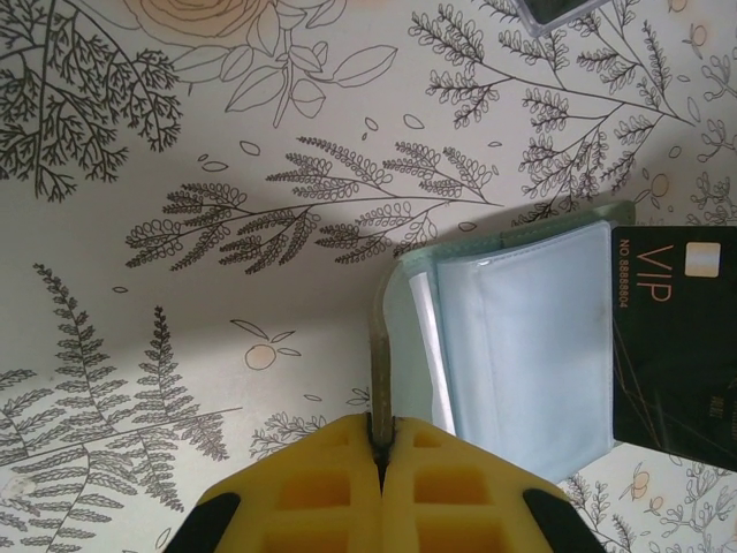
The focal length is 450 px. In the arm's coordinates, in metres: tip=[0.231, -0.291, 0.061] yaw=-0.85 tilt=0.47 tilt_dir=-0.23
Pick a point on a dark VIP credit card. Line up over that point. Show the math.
Dark VIP credit card: at (674, 290)
Going straight down, the gripper lands at: (321, 364)
Error right in the picture ≈ 0.111 m
Error up in the picture ≈ 0.017 m
Picture right, in the arm's axes = (cos(yaw), sin(yaw)) = (cos(-0.85), sin(-0.85)) = (0.660, -0.751)
Picture up, in the arm's axes = (-sin(yaw), cos(yaw)) = (0.751, 0.660)
Move = error right × picture right + error up × picture up = 0.111 × (0.660, -0.751) + 0.017 × (0.751, 0.660) = (0.086, -0.072) m
New position = tip + move = (0.231, -0.291) + (0.086, -0.072) = (0.317, -0.363) m
Distance to move = √(0.086² + (-0.072)²) = 0.112 m
Lined up before the move (within 0.02 m)? 0.112 ≥ 0.02, so no
